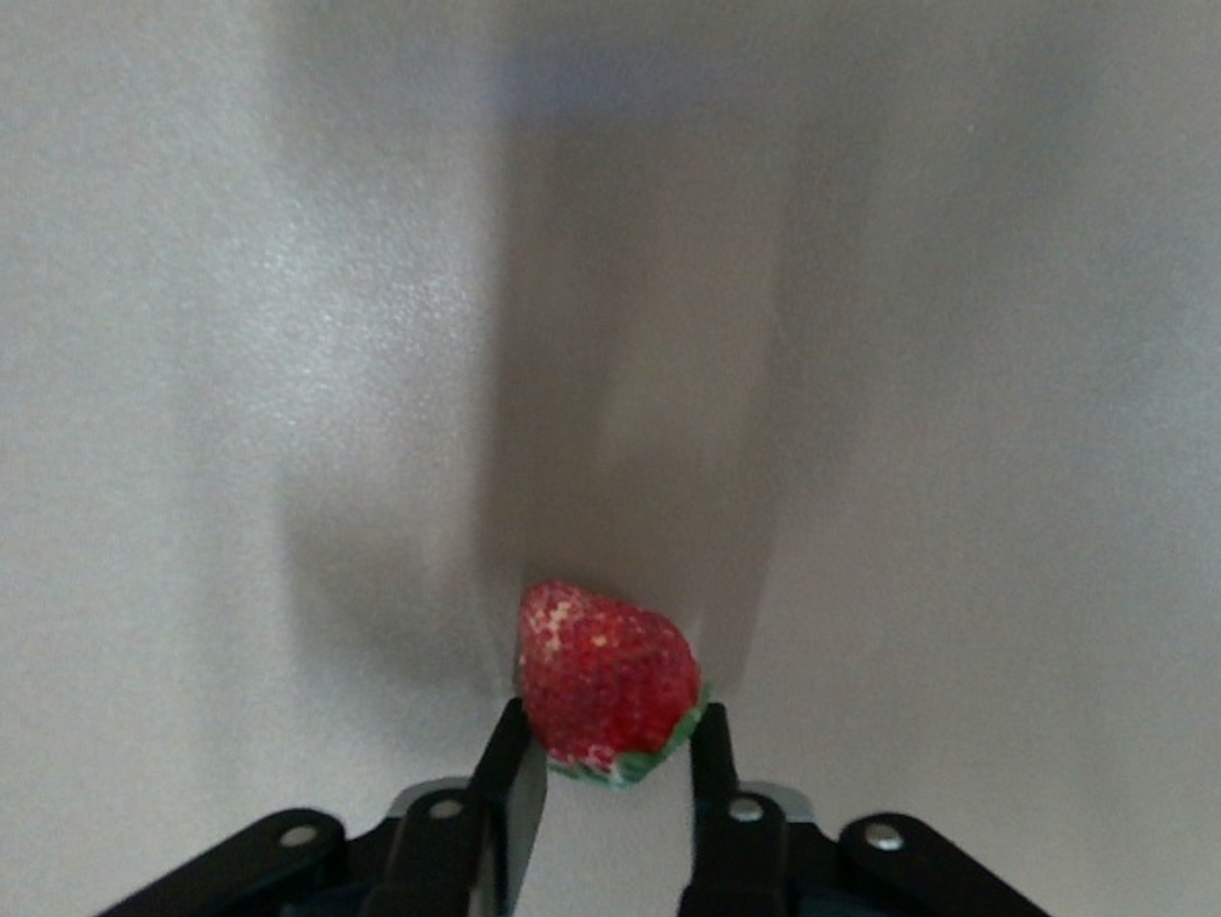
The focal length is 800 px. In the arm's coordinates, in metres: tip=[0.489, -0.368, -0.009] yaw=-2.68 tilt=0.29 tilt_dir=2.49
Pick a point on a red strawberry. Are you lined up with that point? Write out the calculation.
Red strawberry: pixel (601, 673)
Where the gripper would land: (614, 746)
Error right in the image ≈ -0.003 m
Error up in the image ≈ 0.035 m
Image right, in the arm's axes = (cos(yaw), sin(yaw)) = (cos(-2.68), sin(-2.68)) = (-0.895, -0.445)
Image up, in the arm's axes = (-sin(yaw), cos(yaw)) = (0.445, -0.895)
Move = error right · image right + error up · image up = -0.003 · (-0.895, -0.445) + 0.035 · (0.445, -0.895) = (0.018, -0.030) m
Goal = tip + move = (0.489, -0.368) + (0.018, -0.030) = (0.507, -0.398) m
Distance to move = √(0.018² + (-0.030)²) = 0.035 m
Lined up (within 0.02 m)? 0.035 ≥ 0.02, so no
